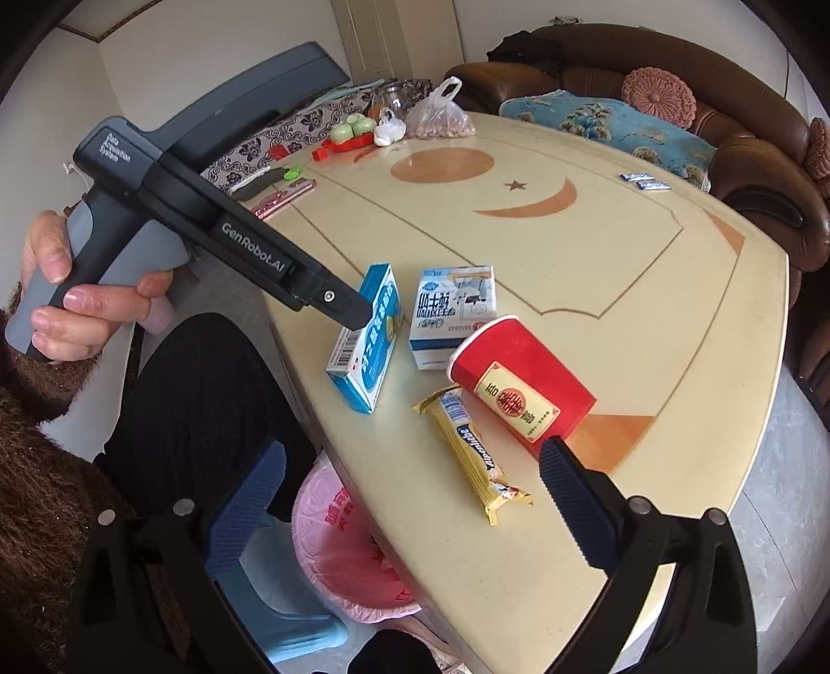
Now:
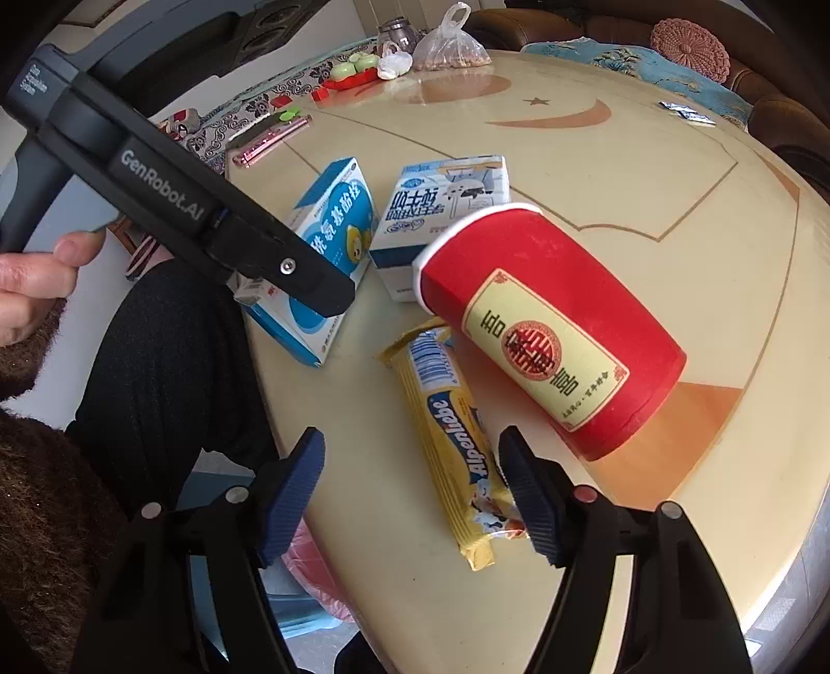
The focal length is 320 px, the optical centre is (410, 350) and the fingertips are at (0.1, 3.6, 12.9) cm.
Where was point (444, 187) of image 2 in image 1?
[453, 292]
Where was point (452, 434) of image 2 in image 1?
[473, 446]
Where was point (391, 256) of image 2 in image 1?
[423, 344]
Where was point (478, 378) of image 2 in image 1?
[481, 416]
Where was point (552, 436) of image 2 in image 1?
[525, 448]
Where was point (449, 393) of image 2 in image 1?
[468, 425]
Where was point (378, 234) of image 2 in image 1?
[413, 327]
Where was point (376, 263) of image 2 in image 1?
[412, 346]
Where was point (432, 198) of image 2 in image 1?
[446, 301]
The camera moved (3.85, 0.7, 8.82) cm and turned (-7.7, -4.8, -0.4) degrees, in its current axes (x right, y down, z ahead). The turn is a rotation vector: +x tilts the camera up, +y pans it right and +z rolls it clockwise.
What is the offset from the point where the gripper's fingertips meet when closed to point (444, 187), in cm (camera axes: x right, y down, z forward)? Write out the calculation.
Same point in image 1: (453, 292)
Lens distortion: too large to triangulate
Depth ≈ 15.4 cm
Right of the camera ≈ 1.8 cm
Down from the camera ≈ -8.7 cm
From the fingertips = (right, down, depth) − fingertips = (1.8, -8.7, 15.4) − (0.1, 3.6, 12.9) = (1.7, -12.3, 2.5) cm
Is that point where the fingertips would close? no
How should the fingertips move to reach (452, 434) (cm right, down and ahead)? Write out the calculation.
Same point in image 1: (473, 446)
Lens distortion: too large to triangulate
Depth ≈ 10.6 cm
Right of the camera = (x − centre x) × depth / focal length = (452 − 410) × 10.6 / 320 = 1.4 cm
Down from the camera = (y − centre y) × depth / focal length = (434 − 350) × 10.6 / 320 = 2.8 cm
From the fingertips = (right, down, depth) − fingertips = (1.4, 2.8, 10.6) − (0.1, 3.6, 12.9) = (1.3, -0.8, -2.3) cm
Is that point where the fingertips would close? maybe
